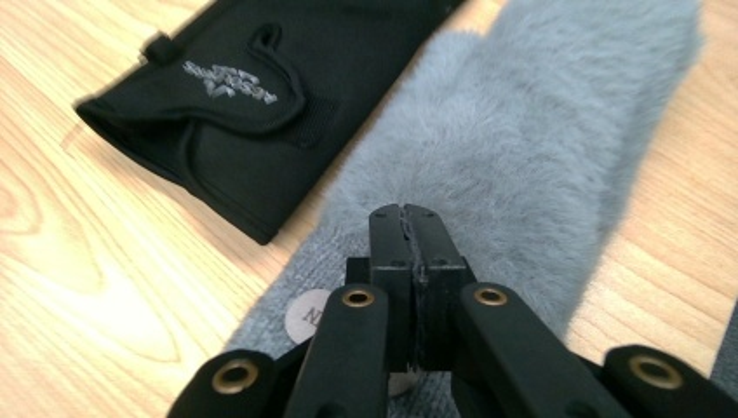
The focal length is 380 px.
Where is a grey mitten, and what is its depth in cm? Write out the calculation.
Pixel: (524, 147)
Opposite edges: (379, 120), (596, 262)
Apparent size = sqrt((596 - 379)**2 + (262 - 120)**2) = 259 px
Real size ~ 9.1 cm
Distance from the camera = focal length * real size / apparent size = 380 * 9.1 / 259 = 13.4 cm
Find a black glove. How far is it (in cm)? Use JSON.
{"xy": [263, 96], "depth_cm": 13.9}
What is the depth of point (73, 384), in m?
0.121
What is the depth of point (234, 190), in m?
0.128
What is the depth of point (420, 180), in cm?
13.2
